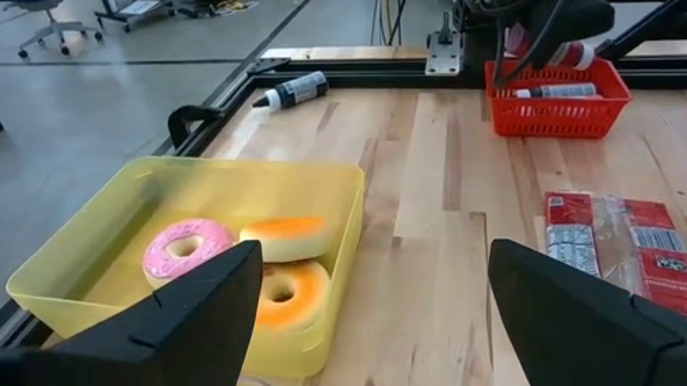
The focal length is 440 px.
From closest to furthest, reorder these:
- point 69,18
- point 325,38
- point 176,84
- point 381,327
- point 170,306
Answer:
1. point 170,306
2. point 381,327
3. point 176,84
4. point 325,38
5. point 69,18

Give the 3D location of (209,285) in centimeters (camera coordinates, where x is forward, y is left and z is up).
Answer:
(7.8, 2.4, -1.6)

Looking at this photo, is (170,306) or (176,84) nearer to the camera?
(170,306)

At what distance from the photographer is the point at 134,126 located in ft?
8.751

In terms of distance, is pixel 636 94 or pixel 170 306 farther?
pixel 636 94

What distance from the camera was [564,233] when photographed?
39.4 centimetres

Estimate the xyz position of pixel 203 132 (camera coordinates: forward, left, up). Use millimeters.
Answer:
(600, 193, 84)

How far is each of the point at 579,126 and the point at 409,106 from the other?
22.2 cm

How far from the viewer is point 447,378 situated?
313mm

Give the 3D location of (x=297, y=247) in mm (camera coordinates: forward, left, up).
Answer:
(357, 38, -44)

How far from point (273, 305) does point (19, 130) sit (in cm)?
322.1

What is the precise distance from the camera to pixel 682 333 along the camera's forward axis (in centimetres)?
6.2

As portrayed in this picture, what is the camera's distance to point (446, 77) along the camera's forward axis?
65.3cm

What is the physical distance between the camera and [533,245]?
40.1 centimetres

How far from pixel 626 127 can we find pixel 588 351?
1.840ft

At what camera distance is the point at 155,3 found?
4.475 metres

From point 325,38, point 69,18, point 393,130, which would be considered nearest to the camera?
point 393,130

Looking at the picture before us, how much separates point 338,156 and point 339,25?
344.8cm

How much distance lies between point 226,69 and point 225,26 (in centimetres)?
107.0

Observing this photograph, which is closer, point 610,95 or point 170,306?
point 170,306

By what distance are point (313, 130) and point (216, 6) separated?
14.702 ft

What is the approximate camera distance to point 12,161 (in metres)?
2.474

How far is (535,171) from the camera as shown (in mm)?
483
